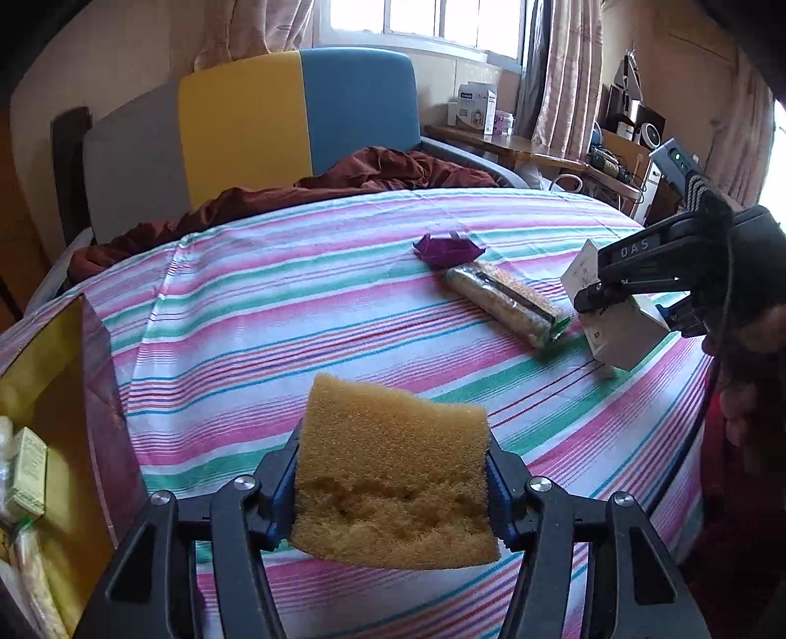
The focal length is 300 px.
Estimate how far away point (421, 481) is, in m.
0.088
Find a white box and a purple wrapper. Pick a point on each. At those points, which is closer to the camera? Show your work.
White box: at (614, 315), depth ≈ 17.2 cm
Purple wrapper: at (447, 248), depth ≈ 25.4 cm
Depths: 17.2 < 25.4
Closer to the camera: white box
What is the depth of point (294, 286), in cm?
24.9
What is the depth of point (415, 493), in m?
0.086
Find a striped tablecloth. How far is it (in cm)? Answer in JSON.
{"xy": [295, 305], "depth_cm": 23.2}
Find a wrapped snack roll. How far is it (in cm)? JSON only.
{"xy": [506, 305], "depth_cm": 22.1}
